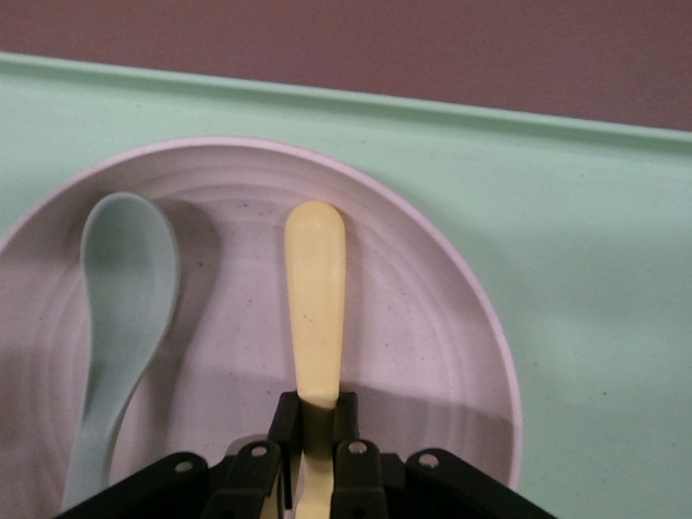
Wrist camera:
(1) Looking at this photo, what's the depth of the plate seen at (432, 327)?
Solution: 16.1cm.
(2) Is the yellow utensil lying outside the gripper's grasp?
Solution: No, the yellow utensil is held between the gripper's black jaws.
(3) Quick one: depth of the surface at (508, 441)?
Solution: 14.0cm.
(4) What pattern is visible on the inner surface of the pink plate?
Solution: Faint concentric rings
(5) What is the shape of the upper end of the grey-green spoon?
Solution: The upper end of the spoon is an elongated oval.
